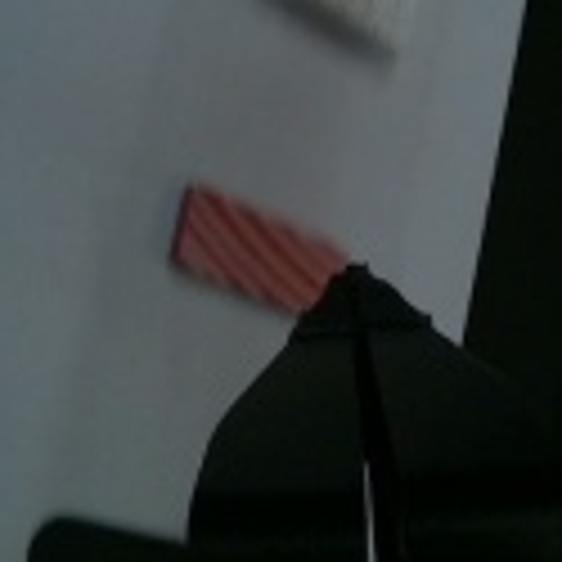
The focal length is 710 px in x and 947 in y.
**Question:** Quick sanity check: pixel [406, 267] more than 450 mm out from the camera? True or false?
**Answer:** False

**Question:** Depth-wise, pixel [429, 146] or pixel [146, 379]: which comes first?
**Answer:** Pixel [146, 379] is closest.

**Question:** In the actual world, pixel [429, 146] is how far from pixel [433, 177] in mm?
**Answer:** About 11 mm apart.

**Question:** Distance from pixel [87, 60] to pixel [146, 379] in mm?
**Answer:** I'd say 84 mm.

